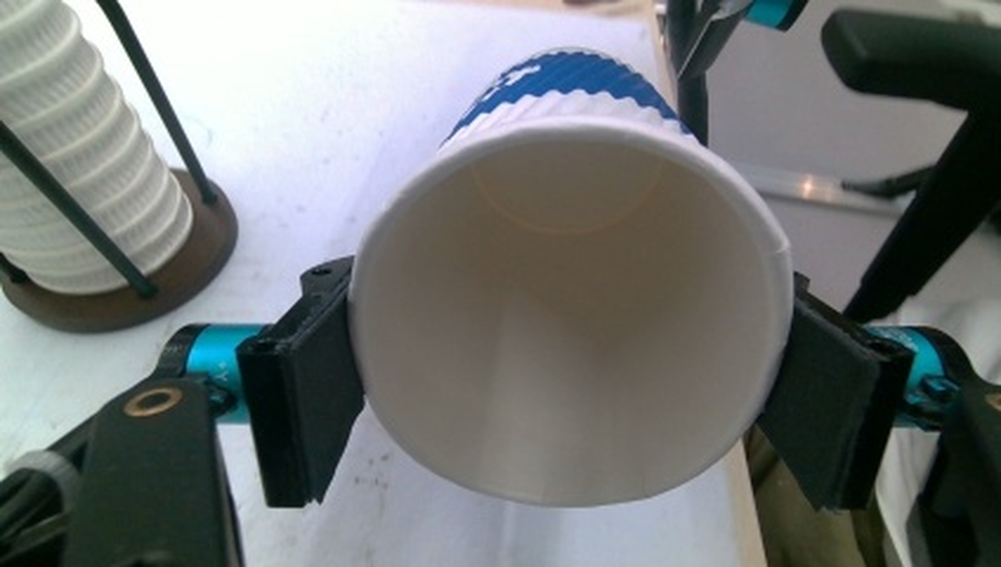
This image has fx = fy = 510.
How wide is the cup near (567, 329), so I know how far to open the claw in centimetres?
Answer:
7 cm
